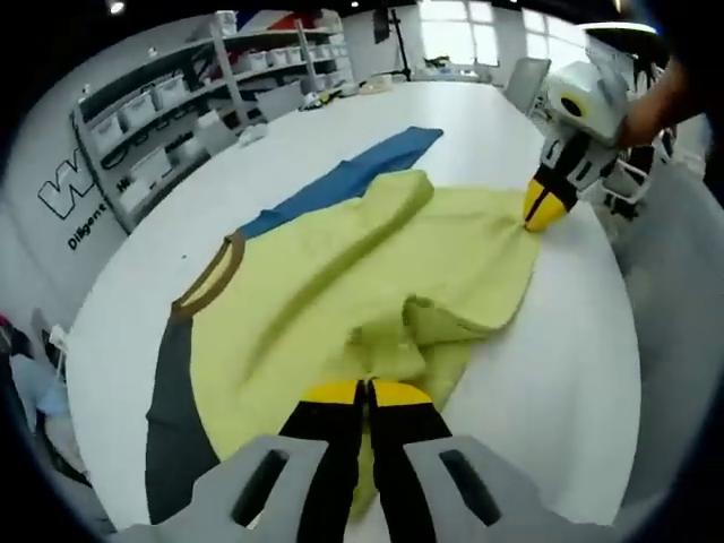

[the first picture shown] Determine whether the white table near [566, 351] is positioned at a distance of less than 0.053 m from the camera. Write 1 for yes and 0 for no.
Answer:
0
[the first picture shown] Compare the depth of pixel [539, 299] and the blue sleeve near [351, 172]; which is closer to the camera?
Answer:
pixel [539, 299]
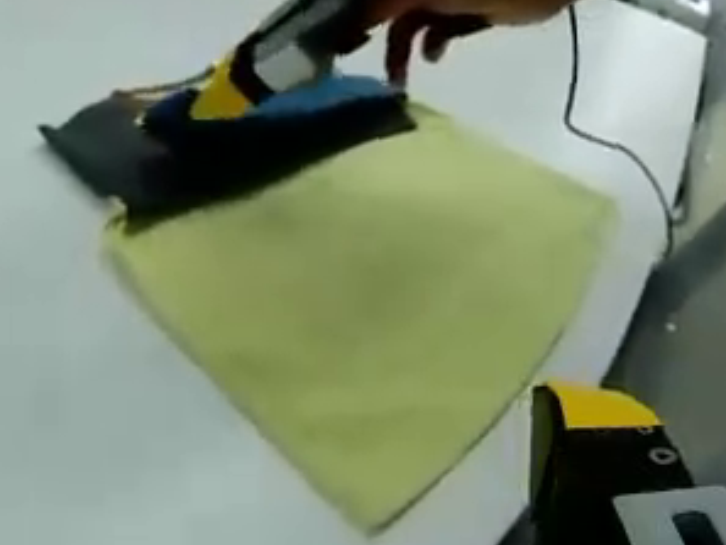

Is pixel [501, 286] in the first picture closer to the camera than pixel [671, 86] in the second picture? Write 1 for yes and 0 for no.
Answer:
1
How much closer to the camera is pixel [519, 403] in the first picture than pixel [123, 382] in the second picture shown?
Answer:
0.117 m
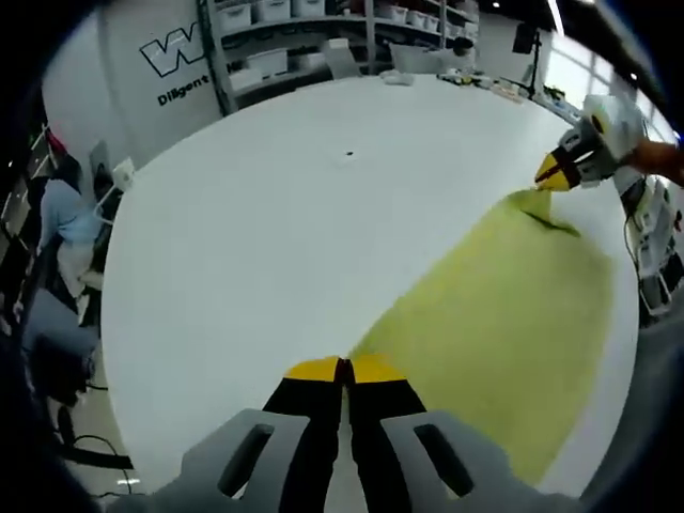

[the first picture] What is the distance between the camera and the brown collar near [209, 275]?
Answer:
0.250 m
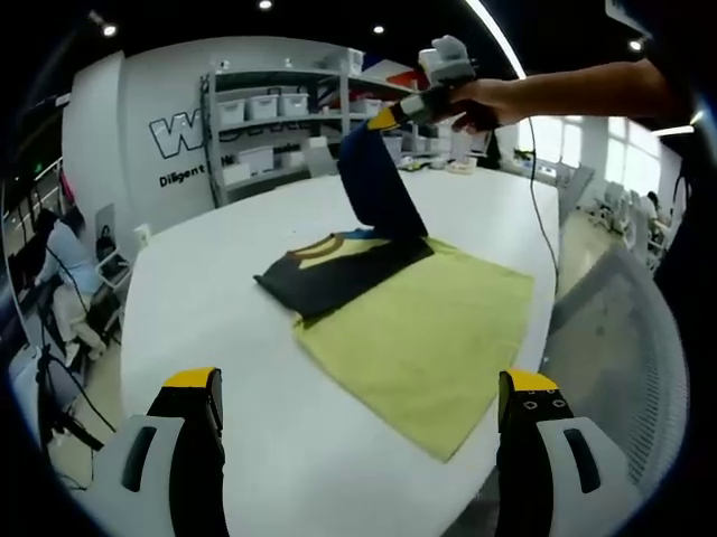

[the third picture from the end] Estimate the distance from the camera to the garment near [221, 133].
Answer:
0.389 m
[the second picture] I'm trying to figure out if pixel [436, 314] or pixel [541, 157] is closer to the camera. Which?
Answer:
pixel [436, 314]
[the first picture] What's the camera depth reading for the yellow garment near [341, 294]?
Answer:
0.199 m
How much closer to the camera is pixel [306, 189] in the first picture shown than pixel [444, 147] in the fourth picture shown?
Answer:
4.052 m
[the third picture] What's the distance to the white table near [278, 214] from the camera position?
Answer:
0.262 m
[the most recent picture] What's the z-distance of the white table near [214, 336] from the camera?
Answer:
0.287 m
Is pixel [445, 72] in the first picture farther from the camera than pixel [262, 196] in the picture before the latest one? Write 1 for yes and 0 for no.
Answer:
1
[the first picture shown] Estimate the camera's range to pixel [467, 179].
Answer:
0.292 m
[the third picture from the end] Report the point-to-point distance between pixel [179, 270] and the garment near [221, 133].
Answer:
0.143 m
